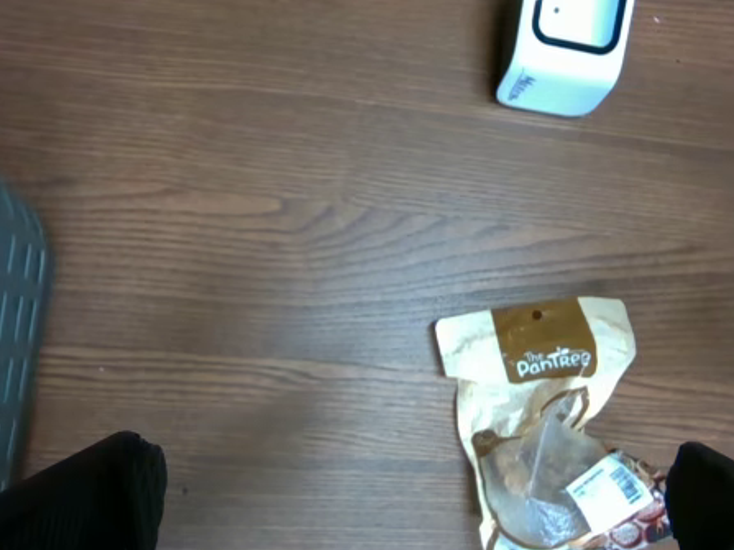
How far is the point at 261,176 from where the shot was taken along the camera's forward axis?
427 millimetres

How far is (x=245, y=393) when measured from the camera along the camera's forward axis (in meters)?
0.402

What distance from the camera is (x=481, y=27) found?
0.466 meters

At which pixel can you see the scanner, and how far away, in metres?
(568, 41), 0.399 metres

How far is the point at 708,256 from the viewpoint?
0.458 meters

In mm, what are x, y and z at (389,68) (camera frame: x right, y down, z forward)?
(20, -175, 452)

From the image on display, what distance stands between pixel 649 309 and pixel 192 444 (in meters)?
0.385

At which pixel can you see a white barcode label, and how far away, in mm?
(610, 490), 355 mm

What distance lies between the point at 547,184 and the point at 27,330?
0.403 metres

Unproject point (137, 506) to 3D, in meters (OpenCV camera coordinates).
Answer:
(-0.039, 0.040, 0.095)

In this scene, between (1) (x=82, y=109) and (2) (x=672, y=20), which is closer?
(1) (x=82, y=109)

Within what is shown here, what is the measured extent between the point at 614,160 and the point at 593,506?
0.292m

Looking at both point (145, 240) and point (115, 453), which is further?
point (145, 240)

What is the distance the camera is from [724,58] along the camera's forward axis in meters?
0.490

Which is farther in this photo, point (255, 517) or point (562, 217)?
point (562, 217)

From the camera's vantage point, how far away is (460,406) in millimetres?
413

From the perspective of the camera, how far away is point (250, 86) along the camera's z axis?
1.434 feet

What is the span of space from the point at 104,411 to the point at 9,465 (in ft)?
0.199

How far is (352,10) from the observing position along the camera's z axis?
1.497ft
